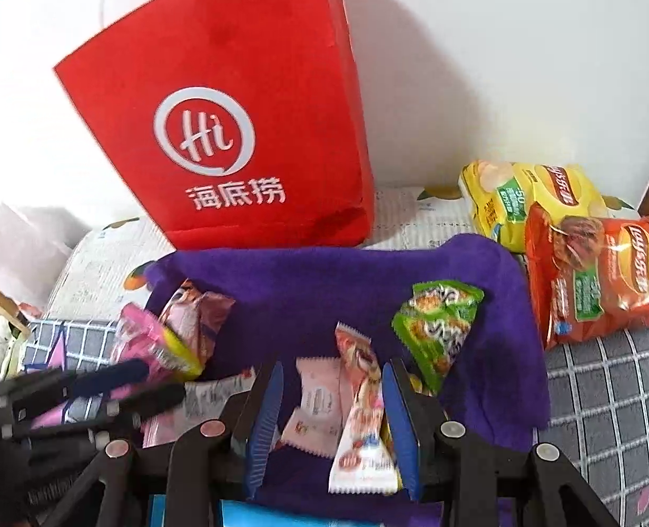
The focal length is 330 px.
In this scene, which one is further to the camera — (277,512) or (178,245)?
(178,245)

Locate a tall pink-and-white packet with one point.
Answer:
(363, 428)

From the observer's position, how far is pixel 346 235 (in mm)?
304

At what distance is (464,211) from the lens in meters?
0.34

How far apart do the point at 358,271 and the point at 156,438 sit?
0.701 ft

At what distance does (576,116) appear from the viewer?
270 millimetres

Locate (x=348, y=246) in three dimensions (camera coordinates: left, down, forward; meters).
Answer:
(-0.024, -0.017, 0.315)

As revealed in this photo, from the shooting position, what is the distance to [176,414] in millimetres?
198

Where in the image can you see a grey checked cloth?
[632, 401]

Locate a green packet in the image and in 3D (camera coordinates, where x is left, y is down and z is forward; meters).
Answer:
(437, 328), at (-0.076, 0.043, 0.206)

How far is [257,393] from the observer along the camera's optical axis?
9.0 centimetres

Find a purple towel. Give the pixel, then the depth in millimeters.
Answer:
(326, 286), 287 millimeters

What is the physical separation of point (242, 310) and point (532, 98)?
0.38m

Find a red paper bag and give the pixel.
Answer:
(242, 138)

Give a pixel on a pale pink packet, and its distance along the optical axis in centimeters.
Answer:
[318, 396], 21.3 centimeters

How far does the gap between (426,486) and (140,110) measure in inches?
10.95

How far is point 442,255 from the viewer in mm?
260

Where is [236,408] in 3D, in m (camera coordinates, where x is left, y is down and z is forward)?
(0.026, 0.041, 0.084)

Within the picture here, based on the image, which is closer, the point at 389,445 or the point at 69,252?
the point at 389,445

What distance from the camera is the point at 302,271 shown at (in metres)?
0.29

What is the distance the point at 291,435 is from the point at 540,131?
16.01 inches

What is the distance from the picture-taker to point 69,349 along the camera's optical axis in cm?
30.8

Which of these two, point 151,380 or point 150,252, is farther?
point 150,252
